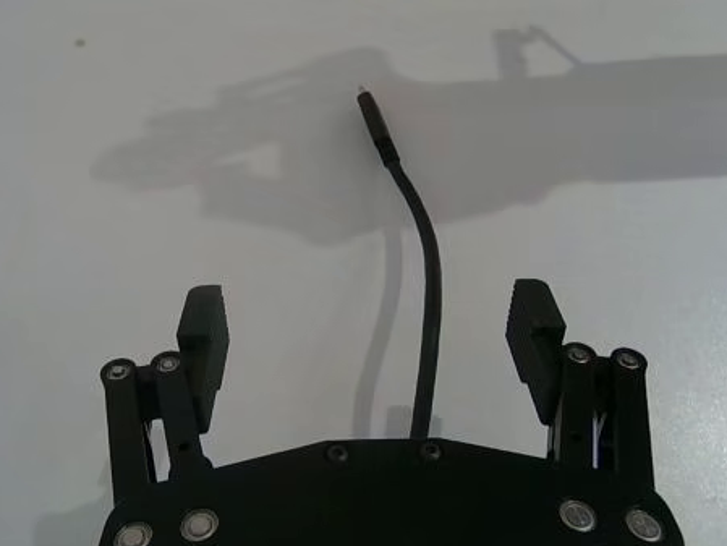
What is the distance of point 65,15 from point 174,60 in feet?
0.263

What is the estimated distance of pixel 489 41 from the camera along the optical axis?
29.9 centimetres

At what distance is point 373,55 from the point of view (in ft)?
0.984

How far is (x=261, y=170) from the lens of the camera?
26.7 cm

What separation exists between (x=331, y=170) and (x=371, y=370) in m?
0.090

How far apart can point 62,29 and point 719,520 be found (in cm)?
35.9

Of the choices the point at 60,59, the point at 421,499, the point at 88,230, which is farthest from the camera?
the point at 60,59

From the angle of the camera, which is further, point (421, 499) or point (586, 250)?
point (586, 250)

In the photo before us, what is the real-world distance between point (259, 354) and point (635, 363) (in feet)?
0.412

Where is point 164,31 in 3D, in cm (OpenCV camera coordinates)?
(-10.2, -12.3, 32.1)

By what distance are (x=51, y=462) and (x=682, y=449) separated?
0.660 ft

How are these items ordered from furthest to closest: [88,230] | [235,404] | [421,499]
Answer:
[88,230] → [235,404] → [421,499]

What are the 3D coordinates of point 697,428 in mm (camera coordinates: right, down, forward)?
(103, 48, 199)

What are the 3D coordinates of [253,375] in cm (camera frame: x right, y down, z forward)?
(-3.8, 3.5, 21.9)

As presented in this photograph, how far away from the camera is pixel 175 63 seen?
0.307 meters

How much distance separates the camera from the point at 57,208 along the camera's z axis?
265 millimetres

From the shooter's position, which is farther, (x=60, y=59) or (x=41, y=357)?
(x=60, y=59)

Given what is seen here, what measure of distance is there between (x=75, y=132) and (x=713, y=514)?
0.288 metres

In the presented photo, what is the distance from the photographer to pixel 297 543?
0.095 meters

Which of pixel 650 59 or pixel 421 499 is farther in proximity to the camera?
pixel 650 59

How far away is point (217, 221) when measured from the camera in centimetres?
25.5

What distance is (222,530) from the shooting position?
97 mm

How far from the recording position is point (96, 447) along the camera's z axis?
0.209 metres
